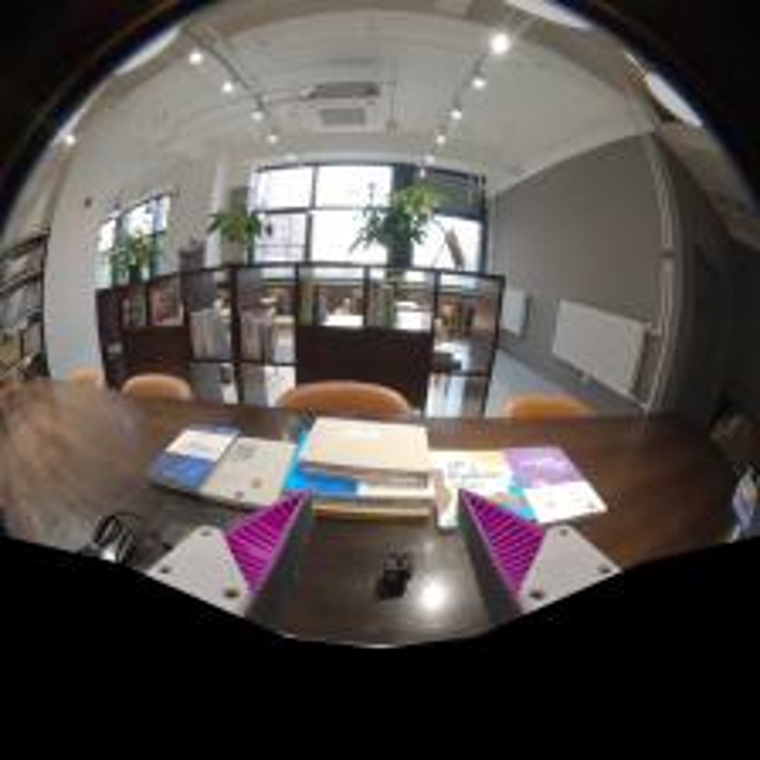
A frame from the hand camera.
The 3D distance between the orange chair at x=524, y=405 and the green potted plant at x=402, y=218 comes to 117 cm.
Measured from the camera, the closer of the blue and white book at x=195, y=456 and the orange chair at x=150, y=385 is the blue and white book.
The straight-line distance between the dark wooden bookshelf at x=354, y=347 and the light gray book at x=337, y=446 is 111 cm.
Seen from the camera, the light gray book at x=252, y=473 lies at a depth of 55 cm.
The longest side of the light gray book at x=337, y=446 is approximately 23 cm.
